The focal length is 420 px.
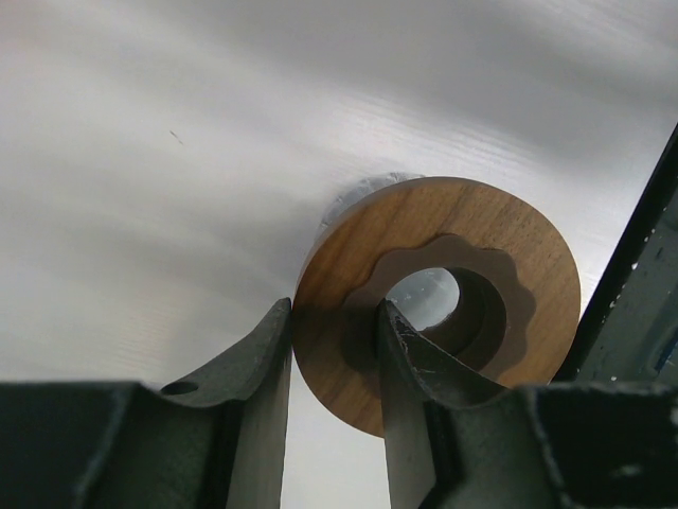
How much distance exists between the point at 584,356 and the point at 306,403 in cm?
21.5

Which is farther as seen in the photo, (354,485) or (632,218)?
(354,485)

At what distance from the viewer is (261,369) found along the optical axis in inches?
3.46

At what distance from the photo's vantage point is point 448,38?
0.257 metres

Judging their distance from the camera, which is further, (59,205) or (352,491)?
(352,491)

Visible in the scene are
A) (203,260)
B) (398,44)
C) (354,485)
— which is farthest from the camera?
(354,485)

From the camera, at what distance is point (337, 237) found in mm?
127

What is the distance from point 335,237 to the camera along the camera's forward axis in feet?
0.418

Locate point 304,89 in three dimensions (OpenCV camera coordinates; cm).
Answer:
(-2.4, -10.5, 25.8)

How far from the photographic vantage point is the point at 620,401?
33mm

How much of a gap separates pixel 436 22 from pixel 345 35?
57 millimetres

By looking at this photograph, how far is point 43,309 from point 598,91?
1.315 ft

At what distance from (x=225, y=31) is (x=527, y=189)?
220 millimetres

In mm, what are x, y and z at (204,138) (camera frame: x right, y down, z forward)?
(-87, -76, 261)

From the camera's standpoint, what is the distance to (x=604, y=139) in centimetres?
27.8

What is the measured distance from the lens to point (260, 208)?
27.4cm

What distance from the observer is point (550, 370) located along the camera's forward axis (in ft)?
0.483

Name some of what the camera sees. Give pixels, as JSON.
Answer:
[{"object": "wooden ring", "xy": [467, 227]}]
